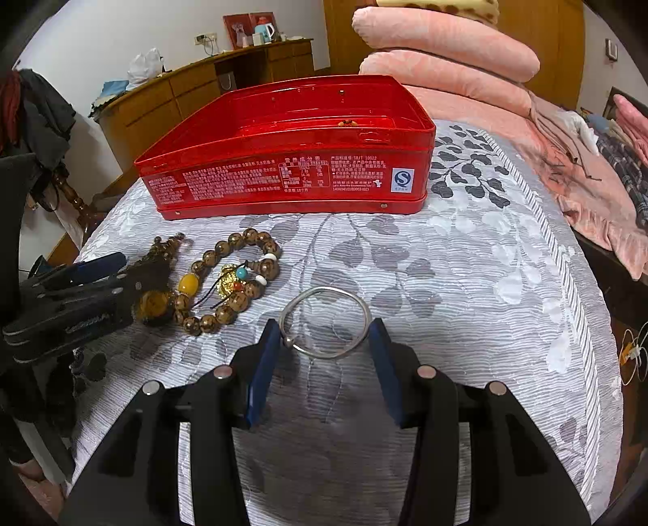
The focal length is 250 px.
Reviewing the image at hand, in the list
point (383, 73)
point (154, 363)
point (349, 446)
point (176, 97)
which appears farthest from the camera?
point (176, 97)

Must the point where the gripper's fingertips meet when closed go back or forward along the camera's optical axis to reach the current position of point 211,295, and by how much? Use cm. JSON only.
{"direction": "forward", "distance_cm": 1.9}

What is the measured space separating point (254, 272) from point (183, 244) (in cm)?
8.3

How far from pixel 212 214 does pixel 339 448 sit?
19.4 centimetres

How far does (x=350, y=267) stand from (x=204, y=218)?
13.6 cm

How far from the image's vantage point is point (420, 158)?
0.456ft

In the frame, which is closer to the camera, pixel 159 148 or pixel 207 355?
pixel 207 355

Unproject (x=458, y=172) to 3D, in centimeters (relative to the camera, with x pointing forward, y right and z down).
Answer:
(21.0, 13.2, -9.3)

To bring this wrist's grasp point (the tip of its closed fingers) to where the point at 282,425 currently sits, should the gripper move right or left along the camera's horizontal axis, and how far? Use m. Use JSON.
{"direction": "left", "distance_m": 0.021}

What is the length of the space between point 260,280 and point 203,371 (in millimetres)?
63

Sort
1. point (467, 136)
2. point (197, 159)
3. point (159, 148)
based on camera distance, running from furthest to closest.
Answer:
point (467, 136) > point (159, 148) > point (197, 159)

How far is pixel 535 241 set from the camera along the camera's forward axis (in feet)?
0.487

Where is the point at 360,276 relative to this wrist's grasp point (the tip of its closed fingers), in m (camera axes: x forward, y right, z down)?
(0.018, 0.020, -0.030)

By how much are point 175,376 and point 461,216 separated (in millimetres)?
224

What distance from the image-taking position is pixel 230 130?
0.311m

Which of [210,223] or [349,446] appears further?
[210,223]

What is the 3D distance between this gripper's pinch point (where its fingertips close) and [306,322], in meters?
0.013

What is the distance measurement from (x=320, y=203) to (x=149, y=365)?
163mm

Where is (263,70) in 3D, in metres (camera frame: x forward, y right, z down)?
(1.606, -0.531, -1.679)

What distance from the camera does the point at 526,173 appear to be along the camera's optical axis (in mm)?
210

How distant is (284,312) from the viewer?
0.449ft

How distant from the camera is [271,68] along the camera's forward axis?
1603 millimetres

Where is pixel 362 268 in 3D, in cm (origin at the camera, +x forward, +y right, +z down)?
(15.1, 2.3, 0.1)

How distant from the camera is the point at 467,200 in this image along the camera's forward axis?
0.182 meters

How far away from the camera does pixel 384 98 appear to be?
0.925 feet

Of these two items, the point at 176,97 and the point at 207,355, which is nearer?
the point at 207,355

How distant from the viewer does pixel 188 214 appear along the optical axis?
196 millimetres
